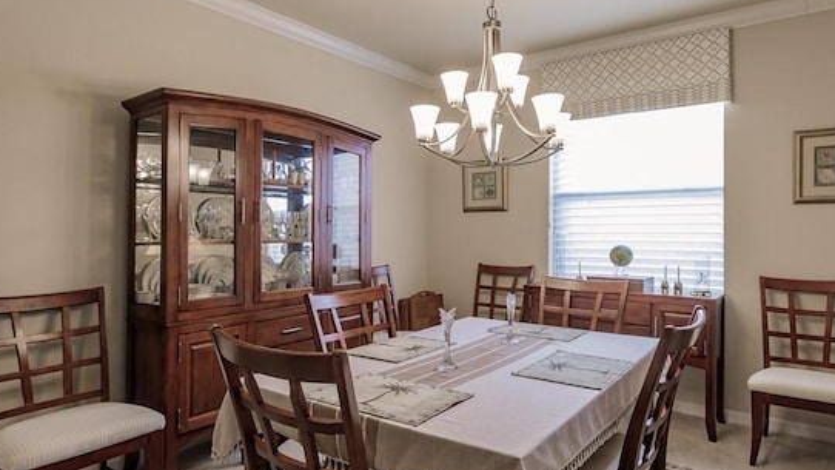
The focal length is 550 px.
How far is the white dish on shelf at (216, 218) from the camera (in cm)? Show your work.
Endpoints: (214, 196), (214, 239)
True size ≈ 21.9 cm
Apparent size = 239 - 196 = 43 px
Depth = focal length · true size / apparent size = 550 · 21.9 / 43 = 280.1 cm
